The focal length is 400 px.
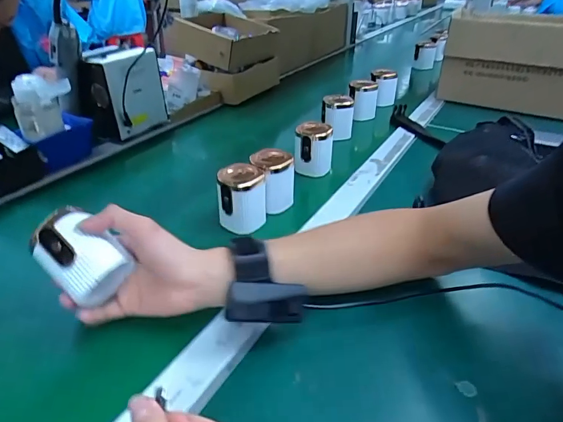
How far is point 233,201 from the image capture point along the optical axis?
491 millimetres

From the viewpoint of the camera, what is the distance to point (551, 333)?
0.376 meters

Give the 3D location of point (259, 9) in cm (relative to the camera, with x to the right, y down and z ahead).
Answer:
(-6.4, -58.2, 112.5)

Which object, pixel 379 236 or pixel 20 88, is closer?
pixel 379 236

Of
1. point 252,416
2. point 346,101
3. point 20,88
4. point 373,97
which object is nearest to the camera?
point 252,416

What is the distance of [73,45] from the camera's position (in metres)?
0.623

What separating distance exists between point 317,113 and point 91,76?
0.797 meters

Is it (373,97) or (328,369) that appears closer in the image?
(328,369)

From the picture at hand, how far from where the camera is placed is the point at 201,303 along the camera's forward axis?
36.6cm

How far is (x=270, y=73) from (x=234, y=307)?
843mm

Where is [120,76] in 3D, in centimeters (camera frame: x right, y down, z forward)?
(-28.0, -23.4, 67.2)

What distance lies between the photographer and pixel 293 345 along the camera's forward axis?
367 mm

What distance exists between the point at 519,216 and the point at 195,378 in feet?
0.948

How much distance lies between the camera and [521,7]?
224.2 centimetres

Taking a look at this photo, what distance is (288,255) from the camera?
38.0 centimetres

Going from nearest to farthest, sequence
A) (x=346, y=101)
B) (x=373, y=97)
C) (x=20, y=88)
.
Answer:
(x=20, y=88) < (x=346, y=101) < (x=373, y=97)

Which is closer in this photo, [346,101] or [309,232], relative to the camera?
[309,232]

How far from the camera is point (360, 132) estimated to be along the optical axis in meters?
0.871

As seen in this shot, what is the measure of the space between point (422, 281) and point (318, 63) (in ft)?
3.540

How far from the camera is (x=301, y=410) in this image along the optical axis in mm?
331

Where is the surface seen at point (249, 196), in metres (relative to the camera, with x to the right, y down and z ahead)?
(-0.040, -0.019, 0.494)

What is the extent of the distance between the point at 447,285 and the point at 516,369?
8.7 cm

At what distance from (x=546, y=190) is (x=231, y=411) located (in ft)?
0.967
